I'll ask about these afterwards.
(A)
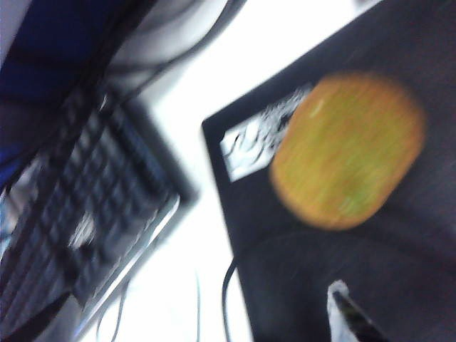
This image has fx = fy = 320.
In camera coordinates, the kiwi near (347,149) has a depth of 5 inches.
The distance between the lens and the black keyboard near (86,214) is 10 inches.
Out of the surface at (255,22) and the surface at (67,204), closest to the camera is the surface at (255,22).
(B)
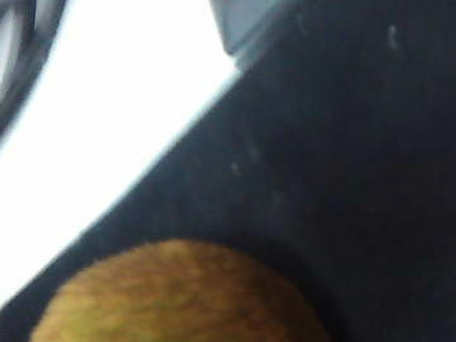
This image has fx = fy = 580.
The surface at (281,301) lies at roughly 4 inches from the camera.
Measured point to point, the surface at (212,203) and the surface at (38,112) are 3 inches apart.
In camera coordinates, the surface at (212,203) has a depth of 6 inches.
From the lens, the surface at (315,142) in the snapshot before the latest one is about 5 inches away.
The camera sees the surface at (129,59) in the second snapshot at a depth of 7 inches.
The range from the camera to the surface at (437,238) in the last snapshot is 4 inches.
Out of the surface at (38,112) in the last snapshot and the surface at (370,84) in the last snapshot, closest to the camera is the surface at (370,84) in the last snapshot.
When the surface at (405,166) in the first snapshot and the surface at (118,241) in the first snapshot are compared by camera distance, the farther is the surface at (118,241) in the first snapshot.
